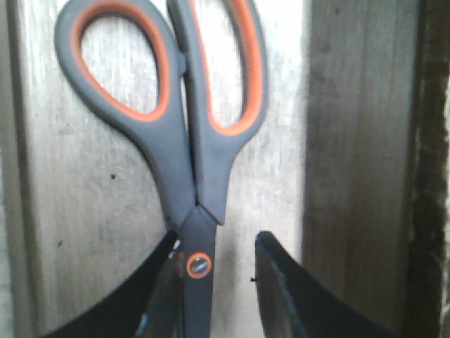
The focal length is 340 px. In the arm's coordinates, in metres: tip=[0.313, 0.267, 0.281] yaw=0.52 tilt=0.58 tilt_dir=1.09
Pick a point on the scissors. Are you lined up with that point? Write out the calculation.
Scissors: at (190, 177)
Spot straight below the gripper: (200, 239)
Offset right in the image ≈ -0.003 m
Offset up in the image ≈ 0.026 m
Image right, in the arm's axes = (cos(yaw), sin(yaw)) = (cos(0.52), sin(0.52)) = (0.868, 0.497)
Image up, in the arm's axes = (-sin(yaw), cos(yaw)) = (-0.497, 0.868)
Move = offset right · image right + offset up · image up = -0.003 · (0.868, 0.497) + 0.026 · (-0.497, 0.868) = (-0.016, 0.021) m
Target = tip + move = (0.313, 0.267) + (-0.016, 0.021) = (0.297, 0.288) m
Length of the move = √((-0.016)² + 0.021²) = 0.026 m
Lined up (within 0.02 m)? 0.026 ≥ 0.02, so no
